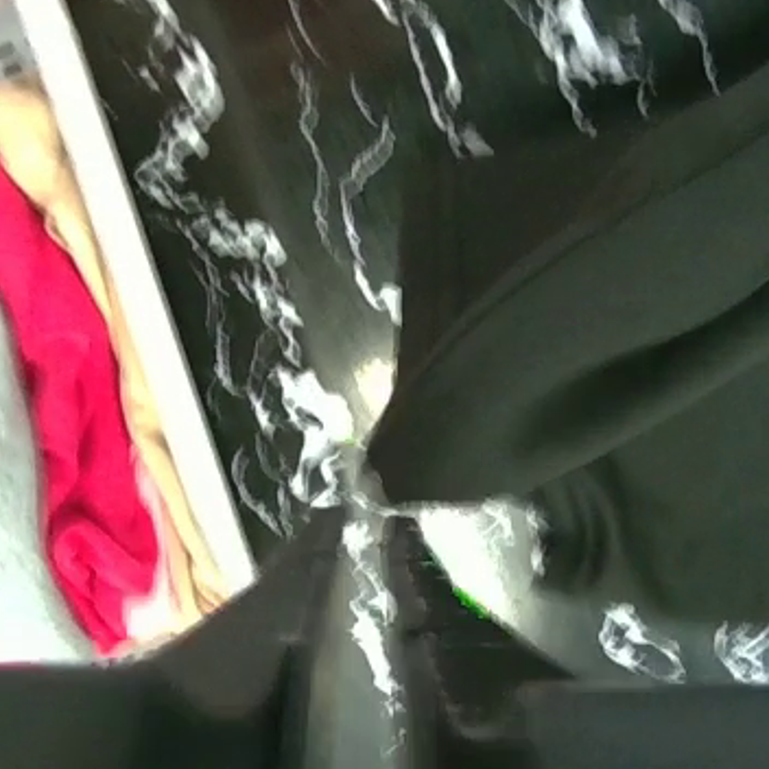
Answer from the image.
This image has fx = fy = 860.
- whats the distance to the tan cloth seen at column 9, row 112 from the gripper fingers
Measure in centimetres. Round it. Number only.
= 21
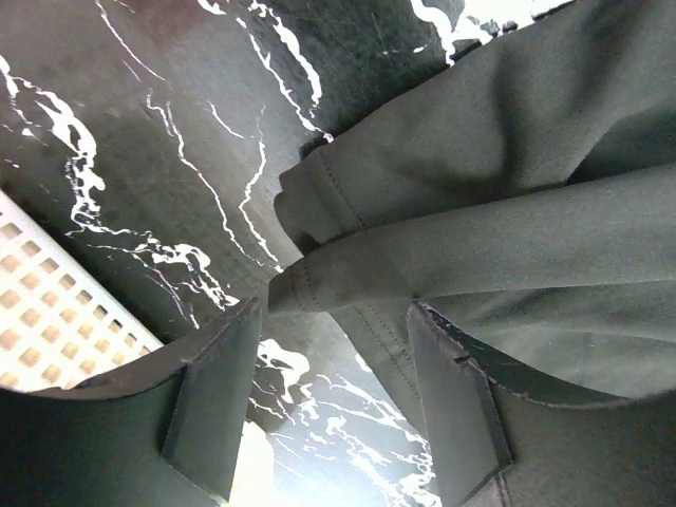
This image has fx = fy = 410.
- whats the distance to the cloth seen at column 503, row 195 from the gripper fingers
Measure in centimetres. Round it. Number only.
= 7
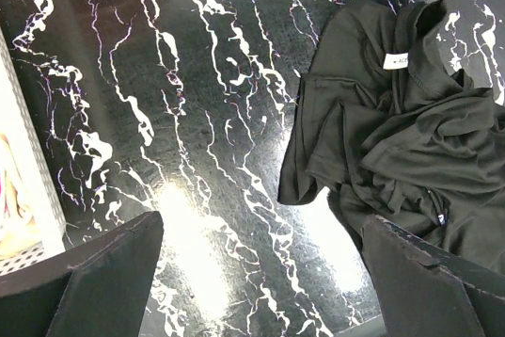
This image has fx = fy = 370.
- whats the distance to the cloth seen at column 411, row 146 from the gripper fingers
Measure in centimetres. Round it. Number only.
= 24
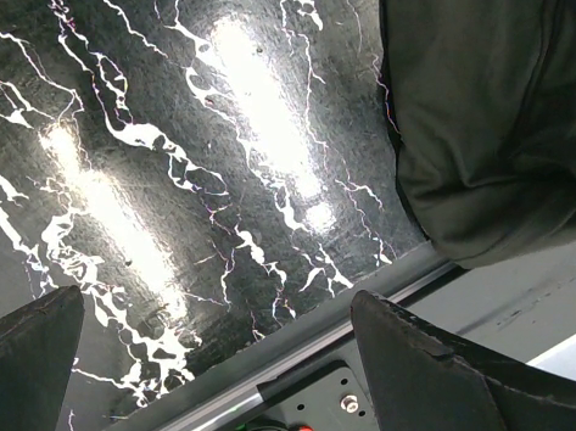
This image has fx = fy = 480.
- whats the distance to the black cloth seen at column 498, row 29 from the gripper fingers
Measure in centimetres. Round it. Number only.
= 27
